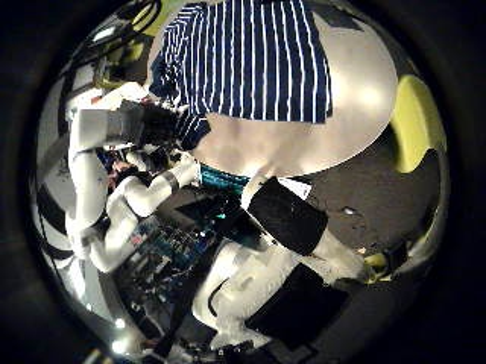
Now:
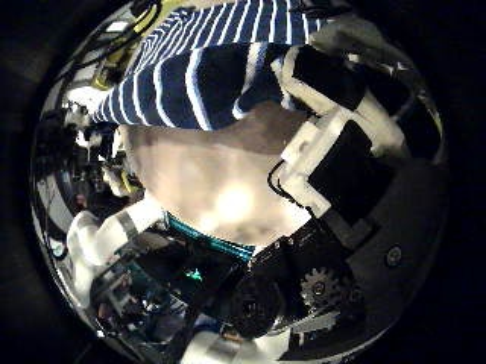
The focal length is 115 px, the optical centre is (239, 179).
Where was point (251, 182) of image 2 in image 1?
[261, 132]
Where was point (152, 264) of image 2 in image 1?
[189, 211]
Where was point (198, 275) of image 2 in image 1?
[225, 217]
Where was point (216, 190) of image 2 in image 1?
[240, 140]
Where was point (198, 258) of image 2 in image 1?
[225, 201]
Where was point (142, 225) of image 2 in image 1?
[181, 180]
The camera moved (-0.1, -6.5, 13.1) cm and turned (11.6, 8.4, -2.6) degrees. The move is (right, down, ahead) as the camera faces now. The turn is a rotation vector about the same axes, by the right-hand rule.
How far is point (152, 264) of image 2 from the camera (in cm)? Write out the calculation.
In image 1: (189, 211)
Lens distortion: too large to triangulate
Estimated depth: about 25.6 cm
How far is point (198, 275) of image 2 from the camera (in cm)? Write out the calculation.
In image 1: (225, 217)
Lens distortion: too large to triangulate
Estimated depth: about 29.7 cm
